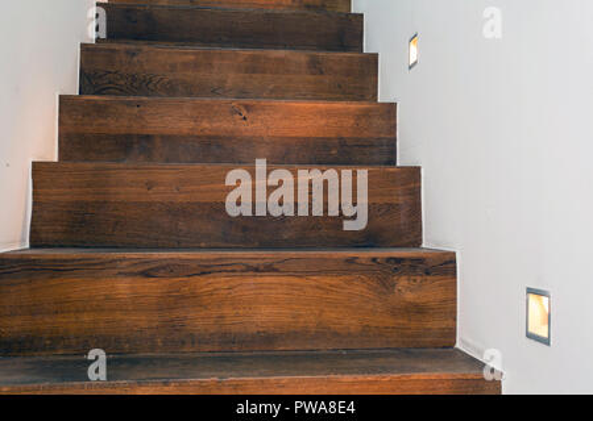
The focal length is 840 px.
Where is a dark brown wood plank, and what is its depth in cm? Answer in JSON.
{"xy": [204, 208], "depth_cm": 181.3}
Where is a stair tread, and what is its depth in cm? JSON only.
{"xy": [218, 100], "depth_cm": 202.6}
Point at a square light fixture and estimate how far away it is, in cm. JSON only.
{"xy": [539, 316], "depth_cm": 145.6}
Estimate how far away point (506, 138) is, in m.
1.550
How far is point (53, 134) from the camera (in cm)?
197.9
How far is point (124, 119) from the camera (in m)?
1.991
